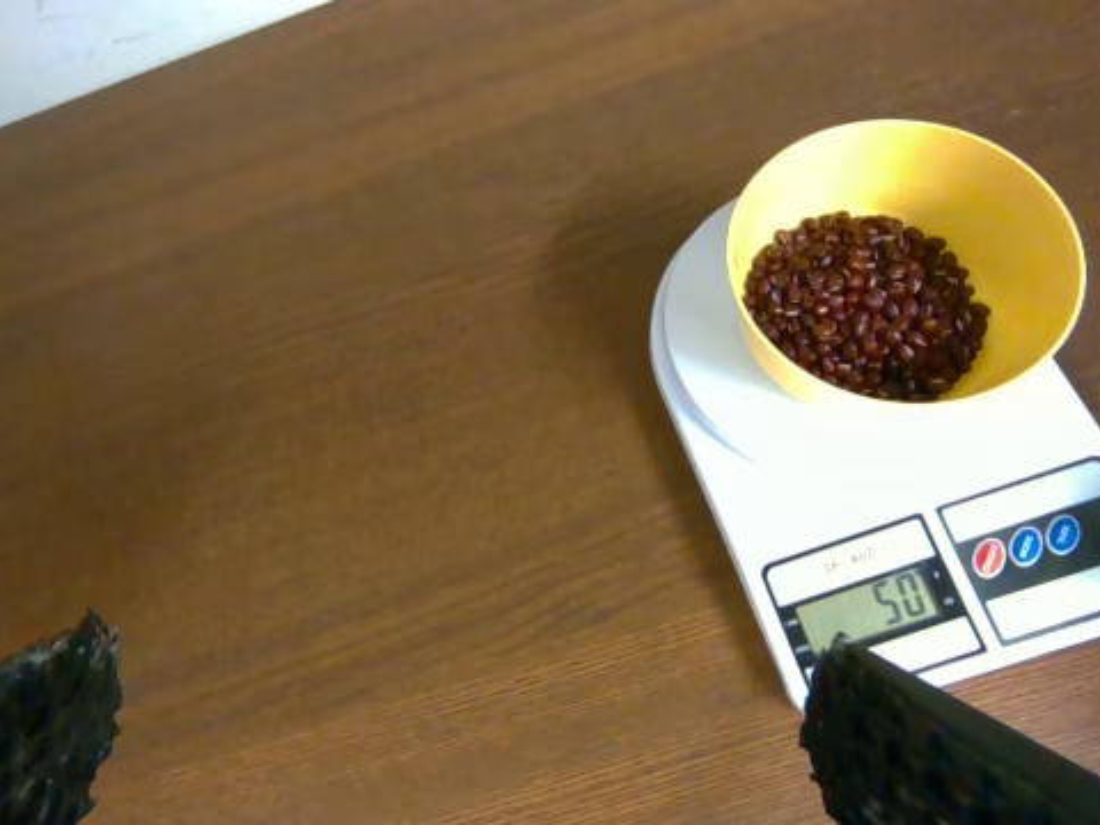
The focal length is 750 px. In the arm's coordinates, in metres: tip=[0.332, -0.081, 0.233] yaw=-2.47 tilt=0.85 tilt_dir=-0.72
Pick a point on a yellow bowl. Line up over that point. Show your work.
Yellow bowl: pixel (910, 170)
Going straight down, the gripper lands at: (579, 699)
Offset right in the picture ≈ 0.145 m
Offset up in the picture ≈ 0.198 m
Picture right, in the arm's axes = (cos(yaw), sin(yaw)) = (cos(-2.47), sin(-2.47)) = (-0.783, -0.622)
Picture up, in the arm's axes = (-sin(yaw), cos(yaw)) = (0.622, -0.783)
Move = offset right × picture right + offset up × picture up = 0.145 × (-0.783, -0.622) + 0.198 × (0.622, -0.783) = (0.010, -0.245) m
Goal = tip + move = (0.332, -0.081) + (0.010, -0.245) = (0.342, -0.326) m
Length of the move = √(0.010² + (-0.245)²) = 0.245 m
Lined up before moving (within 0.02 m)? 0.245 ≥ 0.02, so no
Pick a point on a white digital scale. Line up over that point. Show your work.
White digital scale: pixel (949, 537)
Going straight down, the gripper lands at: (579, 699)
Offset right in the picture ≈ 0.150 m
Offset up in the picture ≈ 0.060 m
Picture right, in the arm's axes = (cos(yaw), sin(yaw)) = (cos(-2.47), sin(-2.47)) = (-0.783, -0.622)
Picture up, in the arm's axes = (-sin(yaw), cos(yaw)) = (0.622, -0.783)
Move = offset right × picture right + offset up × picture up = 0.150 × (-0.783, -0.622) + 0.060 × (0.622, -0.783) = (-0.080, -0.140) m
Goal = tip + move = (0.332, -0.081) + (-0.080, -0.140) = (0.252, -0.221) m
Length of the move = √((-0.080)² + (-0.140)²) = 0.161 m
Lined up before moving (within 0.02 m)? 0.161 ≥ 0.02, so no
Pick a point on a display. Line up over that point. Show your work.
Display: pixel (883, 606)
Going straight down, the gripper lands at: (579, 699)
Offset right in the picture ≈ 0.121 m
Offset up in the picture ≈ 0.034 m
Picture right, in the arm's axes = (cos(yaw), sin(yaw)) = (cos(-2.47), sin(-2.47)) = (-0.783, -0.622)
Picture up, in the arm's axes = (-sin(yaw), cos(yaw)) = (0.622, -0.783)
Move = offset right × picture right + offset up × picture up = 0.121 × (-0.783, -0.622) + 0.034 × (0.622, -0.783) = (-0.074, -0.102) m
Goal = tip + move = (0.332, -0.081) + (-0.074, -0.102) = (0.258, -0.183) m
Length of the move = √((-0.074)² + (-0.102)²) = 0.126 m
Lined up before moving (within 0.02 m)? 0.126 ≥ 0.02, so no
